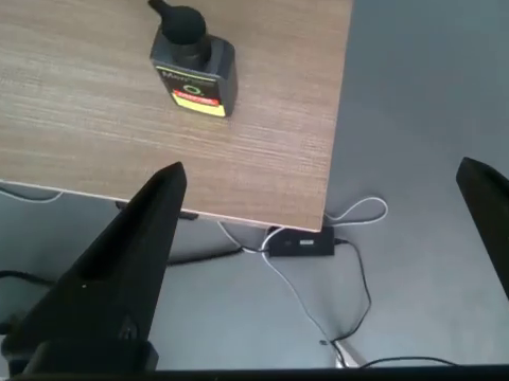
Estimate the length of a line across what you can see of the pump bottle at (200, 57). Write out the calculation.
Physical size ~ 6.6 cm
Edge pixels: (152, 60), (234, 56)
Size in pixels = sqrt((234 - 152)**2 + (60 - 56)**2) = 82 px
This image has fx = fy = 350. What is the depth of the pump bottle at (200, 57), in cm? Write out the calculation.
Depth = focal length * physical size / size in pixels = 350 * 6.6 / 82 = 28.2 cm
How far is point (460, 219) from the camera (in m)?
1.179
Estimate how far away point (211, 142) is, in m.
0.374
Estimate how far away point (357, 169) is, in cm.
115.6
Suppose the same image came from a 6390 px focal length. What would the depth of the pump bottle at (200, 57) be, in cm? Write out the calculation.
Depth = focal length * physical size / size in pixels = 6390 * 6.6 / 82 = 514.3 cm
